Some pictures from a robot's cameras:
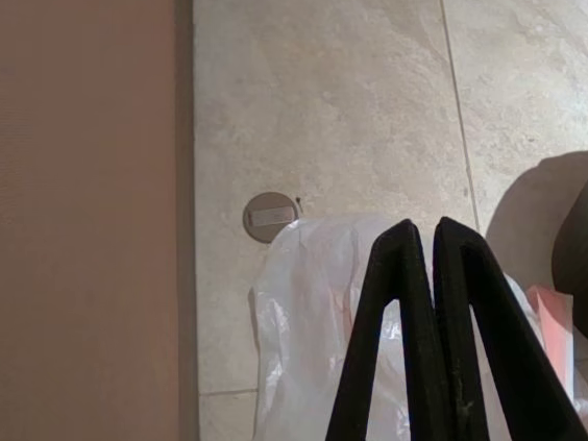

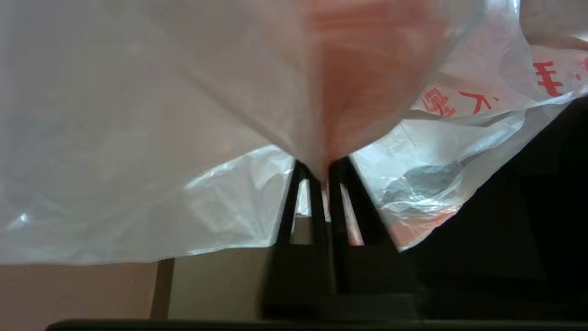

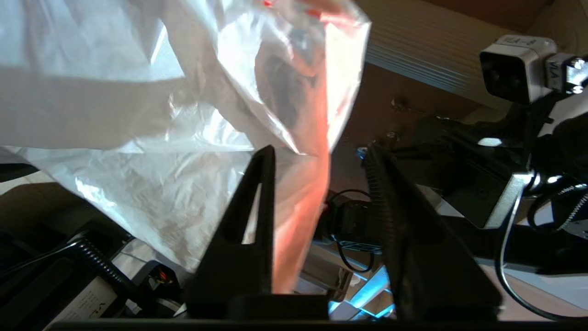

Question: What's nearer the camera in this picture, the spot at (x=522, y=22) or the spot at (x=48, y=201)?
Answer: The spot at (x=48, y=201) sits closer.

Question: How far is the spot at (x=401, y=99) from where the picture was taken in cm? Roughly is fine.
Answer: About 95 centimeters.

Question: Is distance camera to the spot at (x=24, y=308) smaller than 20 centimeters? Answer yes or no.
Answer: No

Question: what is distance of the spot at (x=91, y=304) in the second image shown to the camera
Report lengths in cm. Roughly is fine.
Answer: 33 centimeters.

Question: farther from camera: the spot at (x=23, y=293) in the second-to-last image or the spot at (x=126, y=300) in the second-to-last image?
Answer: The spot at (x=126, y=300) in the second-to-last image is farther.

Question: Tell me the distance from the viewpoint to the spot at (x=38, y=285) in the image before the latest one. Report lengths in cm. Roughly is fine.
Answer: That's 30 centimeters.

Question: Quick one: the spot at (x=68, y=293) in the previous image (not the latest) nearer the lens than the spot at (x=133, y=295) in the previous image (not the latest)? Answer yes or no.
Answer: Yes

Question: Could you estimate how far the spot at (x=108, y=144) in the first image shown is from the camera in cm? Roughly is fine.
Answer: 51 centimeters.

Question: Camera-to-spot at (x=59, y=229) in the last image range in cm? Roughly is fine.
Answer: Roughly 54 centimeters from the viewpoint.

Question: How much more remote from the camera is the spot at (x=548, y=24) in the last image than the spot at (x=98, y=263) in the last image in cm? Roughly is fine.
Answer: By about 22 centimeters.

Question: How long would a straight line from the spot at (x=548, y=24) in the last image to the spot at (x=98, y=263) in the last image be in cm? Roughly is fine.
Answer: Somewhere around 95 centimeters.

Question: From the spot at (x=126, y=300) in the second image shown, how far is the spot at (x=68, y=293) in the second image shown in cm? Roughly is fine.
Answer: Roughly 7 centimeters.

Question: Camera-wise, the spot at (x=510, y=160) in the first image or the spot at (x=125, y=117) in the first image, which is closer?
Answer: The spot at (x=125, y=117) in the first image.

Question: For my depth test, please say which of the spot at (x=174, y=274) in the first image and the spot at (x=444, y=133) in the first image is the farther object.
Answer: The spot at (x=444, y=133) in the first image lies farther out.

